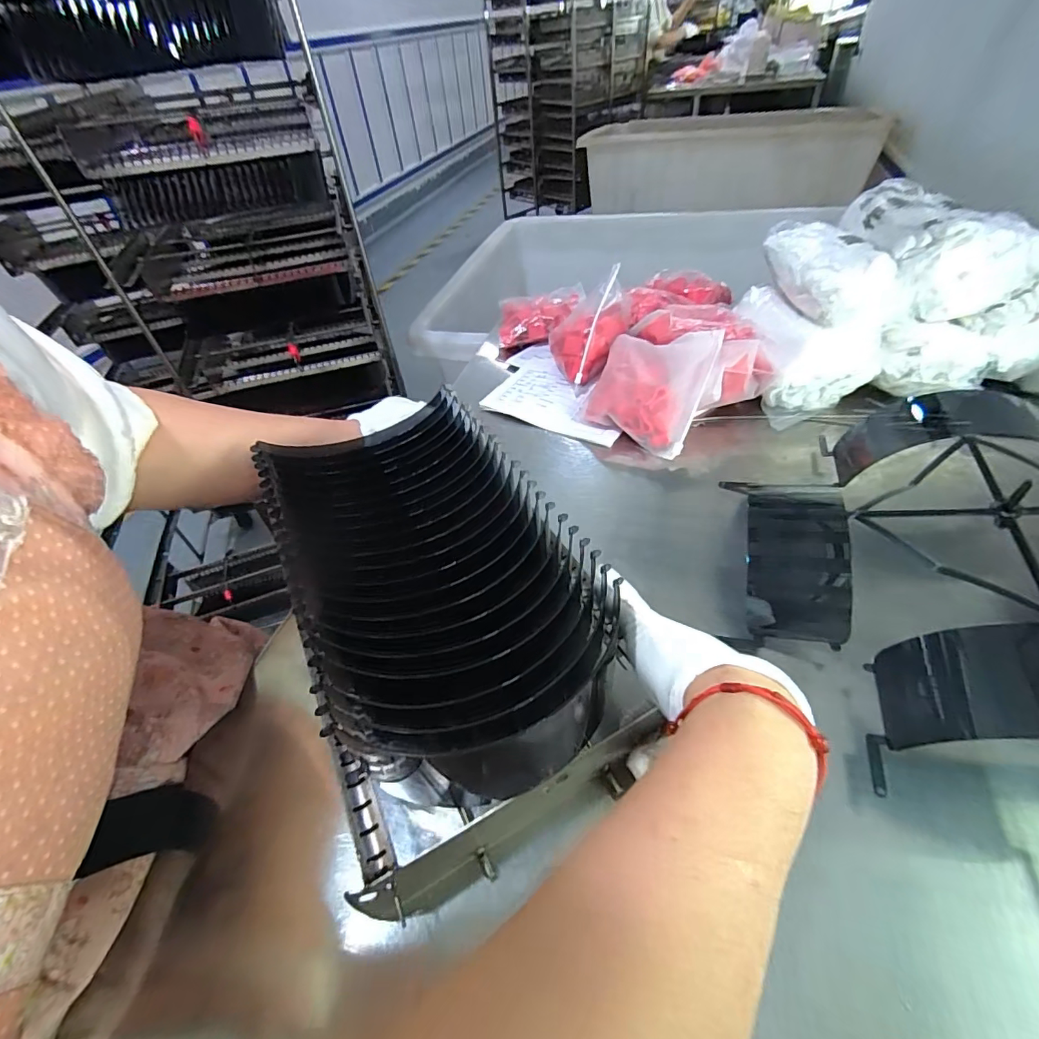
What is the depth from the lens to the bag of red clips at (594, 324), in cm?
58.5
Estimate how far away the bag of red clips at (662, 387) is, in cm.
53.5
